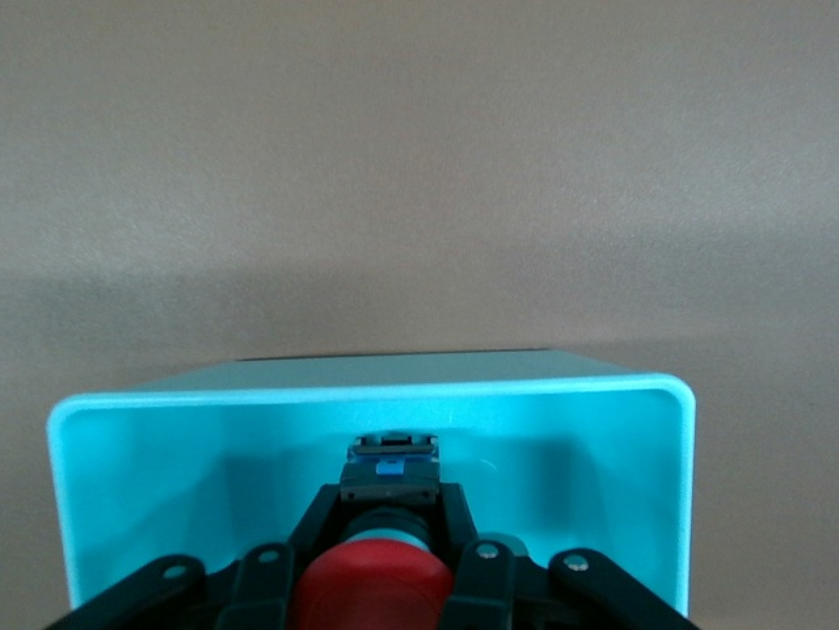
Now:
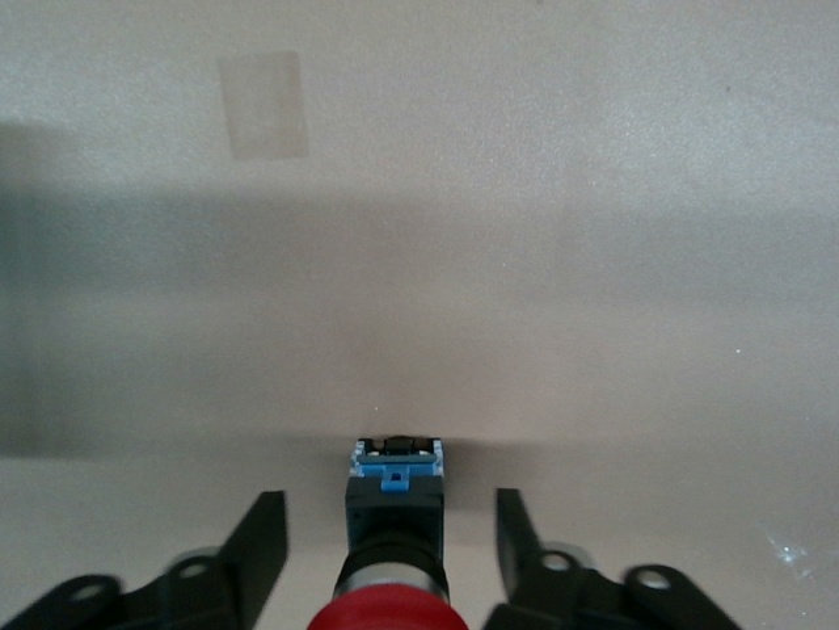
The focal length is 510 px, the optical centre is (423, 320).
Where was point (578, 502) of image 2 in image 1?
out of view
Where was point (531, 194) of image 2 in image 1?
out of view
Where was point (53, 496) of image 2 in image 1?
out of view
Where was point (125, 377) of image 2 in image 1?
[758, 544]
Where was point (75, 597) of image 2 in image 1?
on the gripper
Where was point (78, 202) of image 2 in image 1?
[738, 399]
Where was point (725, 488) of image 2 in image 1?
out of view
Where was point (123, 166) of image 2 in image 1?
[780, 366]
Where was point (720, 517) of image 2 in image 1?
out of view
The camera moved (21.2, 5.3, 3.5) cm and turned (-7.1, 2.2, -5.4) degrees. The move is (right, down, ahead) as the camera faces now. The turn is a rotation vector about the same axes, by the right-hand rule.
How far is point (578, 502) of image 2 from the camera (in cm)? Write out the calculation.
Match in image 1: out of view, so can't triangulate
Depth by eye ≈ 18.5 cm
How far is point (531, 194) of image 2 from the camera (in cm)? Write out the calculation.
Match in image 1: out of view, so can't triangulate
Depth by eye ≈ 15.8 cm
